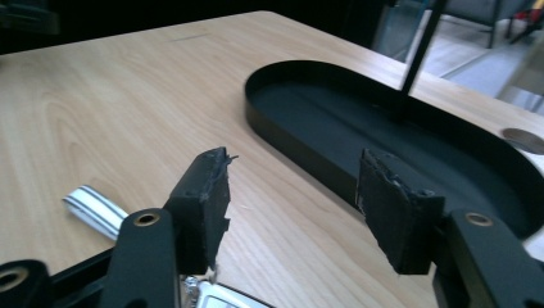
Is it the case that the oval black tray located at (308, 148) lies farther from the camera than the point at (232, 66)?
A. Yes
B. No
B
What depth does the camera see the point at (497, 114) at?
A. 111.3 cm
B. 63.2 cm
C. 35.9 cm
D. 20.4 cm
C
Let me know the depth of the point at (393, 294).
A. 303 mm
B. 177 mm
B
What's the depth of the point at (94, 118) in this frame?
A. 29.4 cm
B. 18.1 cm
A
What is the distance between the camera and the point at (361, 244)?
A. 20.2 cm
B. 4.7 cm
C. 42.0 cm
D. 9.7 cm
A
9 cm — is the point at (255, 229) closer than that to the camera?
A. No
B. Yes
A
